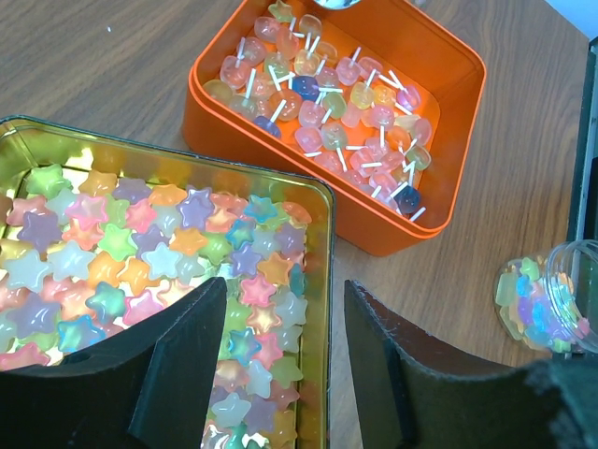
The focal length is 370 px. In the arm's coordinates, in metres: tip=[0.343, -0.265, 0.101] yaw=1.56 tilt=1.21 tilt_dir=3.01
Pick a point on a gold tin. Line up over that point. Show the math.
Gold tin: at (32, 142)
Where the gripper would land: (249, 311)
Gap right in the picture ≈ -0.121 m
Gap up in the picture ≈ 0.075 m
Picture right, in the arm's axes = (cos(yaw), sin(yaw)) = (cos(1.56), sin(1.56)) = (0.011, 1.000)
Picture up, in the arm's axes = (-sin(yaw), cos(yaw)) = (-1.000, 0.011)
Move = gap right × picture right + gap up × picture up = -0.121 × (0.011, 1.000) + 0.075 × (-1.000, 0.011) = (-0.076, -0.120) m
Target = tip + move = (0.343, -0.265) + (-0.076, -0.120) = (0.267, -0.385) m
Distance to move = √((-0.076)² + (-0.120)²) = 0.142 m
Lined up already (within 0.02 m)? 0.142 ≥ 0.02, so no
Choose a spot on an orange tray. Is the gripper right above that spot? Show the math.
Orange tray: at (393, 33)
Where the gripper would land: (249, 311)
Gap right in the picture ≈ 0.107 m
Gap up in the picture ≈ 0.234 m
Picture right, in the arm's axes = (cos(yaw), sin(yaw)) = (cos(1.56), sin(1.56)) = (0.011, 1.000)
Picture up, in the arm's axes = (-sin(yaw), cos(yaw)) = (-1.000, 0.011)
Move = gap right × picture right + gap up × picture up = 0.107 × (0.011, 1.000) + 0.234 × (-1.000, 0.011) = (-0.233, 0.110) m
Target = tip + move = (0.343, -0.265) + (-0.233, 0.110) = (0.110, -0.155) m
Distance to move = √((-0.233)² + 0.110²) = 0.258 m
Lined up (within 0.02 m)? 0.258 ≥ 0.02, so no
